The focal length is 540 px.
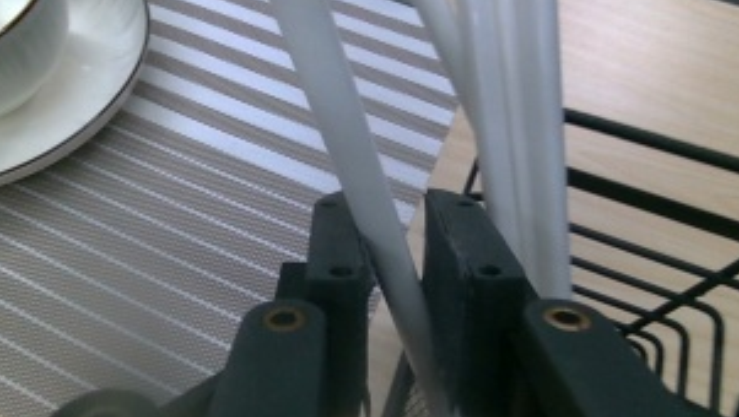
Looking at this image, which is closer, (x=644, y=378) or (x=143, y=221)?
(x=644, y=378)

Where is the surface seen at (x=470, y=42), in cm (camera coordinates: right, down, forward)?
(2.1, -3.4, 11.1)

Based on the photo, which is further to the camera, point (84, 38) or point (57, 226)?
point (84, 38)

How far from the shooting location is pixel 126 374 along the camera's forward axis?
222mm

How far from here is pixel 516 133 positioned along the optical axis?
114mm

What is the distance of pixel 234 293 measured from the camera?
0.243 m

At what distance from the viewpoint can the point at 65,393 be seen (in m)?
0.216

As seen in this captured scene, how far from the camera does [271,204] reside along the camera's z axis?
0.876 ft

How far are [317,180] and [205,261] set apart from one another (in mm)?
70

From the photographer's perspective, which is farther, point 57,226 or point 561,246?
point 57,226

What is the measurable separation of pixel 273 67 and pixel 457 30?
216 mm

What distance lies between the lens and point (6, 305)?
9.11 inches

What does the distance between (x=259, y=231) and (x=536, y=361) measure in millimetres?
204

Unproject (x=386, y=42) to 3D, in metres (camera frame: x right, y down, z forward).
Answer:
(0.010, -0.102, 0.327)

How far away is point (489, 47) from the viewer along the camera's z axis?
110 mm

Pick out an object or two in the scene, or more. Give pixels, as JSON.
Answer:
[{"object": "white chopstick", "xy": [317, 67]}]

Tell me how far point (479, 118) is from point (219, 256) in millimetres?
172

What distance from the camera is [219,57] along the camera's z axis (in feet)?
1.023
